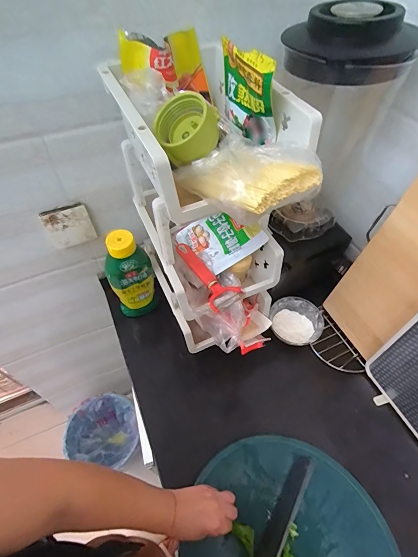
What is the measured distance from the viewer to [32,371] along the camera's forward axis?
3.075ft

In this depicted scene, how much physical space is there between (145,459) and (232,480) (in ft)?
0.60

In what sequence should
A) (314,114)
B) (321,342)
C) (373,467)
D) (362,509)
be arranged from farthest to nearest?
(321,342) > (373,467) > (362,509) > (314,114)

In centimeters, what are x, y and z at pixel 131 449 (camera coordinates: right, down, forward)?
(-25.4, 56.0, 100.8)

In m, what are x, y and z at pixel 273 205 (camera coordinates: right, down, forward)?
(0.064, -0.072, 0.307)

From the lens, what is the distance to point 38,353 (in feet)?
2.94

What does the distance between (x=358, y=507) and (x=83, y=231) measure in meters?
0.72

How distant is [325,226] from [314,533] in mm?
570

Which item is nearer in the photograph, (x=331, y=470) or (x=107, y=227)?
(x=331, y=470)

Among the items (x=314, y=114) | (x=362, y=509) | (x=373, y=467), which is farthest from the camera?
(x=373, y=467)

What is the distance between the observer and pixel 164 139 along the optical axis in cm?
35.2

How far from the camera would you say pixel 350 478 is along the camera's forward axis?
0.56m

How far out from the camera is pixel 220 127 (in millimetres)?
403

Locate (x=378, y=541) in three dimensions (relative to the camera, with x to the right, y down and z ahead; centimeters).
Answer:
(27.3, 42.4, 49.8)

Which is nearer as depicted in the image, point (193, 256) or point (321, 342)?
point (193, 256)

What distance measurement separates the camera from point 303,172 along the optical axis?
1.061ft

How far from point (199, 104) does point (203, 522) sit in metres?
0.56

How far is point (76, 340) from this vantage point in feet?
3.05

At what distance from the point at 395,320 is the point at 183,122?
0.53 m

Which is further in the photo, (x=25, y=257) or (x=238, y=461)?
(x=25, y=257)

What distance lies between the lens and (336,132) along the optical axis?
2.274 ft

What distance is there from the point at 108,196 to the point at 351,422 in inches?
26.03

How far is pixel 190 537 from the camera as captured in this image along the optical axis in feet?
1.44
